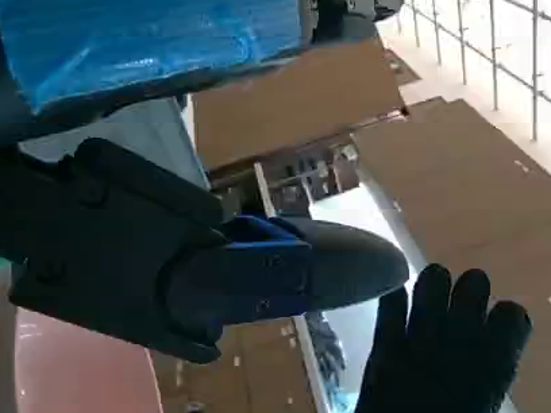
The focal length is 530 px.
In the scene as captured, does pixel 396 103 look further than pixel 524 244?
Yes

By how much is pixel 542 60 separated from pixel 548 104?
33.7 cm

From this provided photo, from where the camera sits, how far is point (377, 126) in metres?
3.93

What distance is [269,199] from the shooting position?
3.93 m

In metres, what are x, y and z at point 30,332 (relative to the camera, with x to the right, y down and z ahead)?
(-0.145, 0.075, 0.331)

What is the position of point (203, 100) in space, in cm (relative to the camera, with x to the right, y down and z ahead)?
(-55.2, -82.1, 409.3)

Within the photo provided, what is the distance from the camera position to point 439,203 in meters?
3.13

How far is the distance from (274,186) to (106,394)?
144.36 inches

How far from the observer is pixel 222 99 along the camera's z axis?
4.10 metres

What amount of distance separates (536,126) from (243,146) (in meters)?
2.23

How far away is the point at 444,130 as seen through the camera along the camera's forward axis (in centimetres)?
364.0

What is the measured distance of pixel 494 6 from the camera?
4.00 m

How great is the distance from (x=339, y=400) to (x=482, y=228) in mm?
1194

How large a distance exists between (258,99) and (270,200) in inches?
31.60

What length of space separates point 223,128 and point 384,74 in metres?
1.34

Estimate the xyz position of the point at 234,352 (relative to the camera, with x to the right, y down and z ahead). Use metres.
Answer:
(-0.200, 0.728, 2.723)

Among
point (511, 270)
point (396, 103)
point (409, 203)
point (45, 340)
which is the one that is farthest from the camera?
point (396, 103)

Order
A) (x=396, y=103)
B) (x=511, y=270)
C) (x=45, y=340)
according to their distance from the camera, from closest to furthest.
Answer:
(x=45, y=340) < (x=511, y=270) < (x=396, y=103)

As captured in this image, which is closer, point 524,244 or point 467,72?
point 524,244

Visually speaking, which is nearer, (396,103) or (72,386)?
(72,386)

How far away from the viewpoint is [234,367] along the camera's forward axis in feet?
8.73

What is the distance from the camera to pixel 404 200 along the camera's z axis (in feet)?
10.65

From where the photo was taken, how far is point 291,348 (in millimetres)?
2726
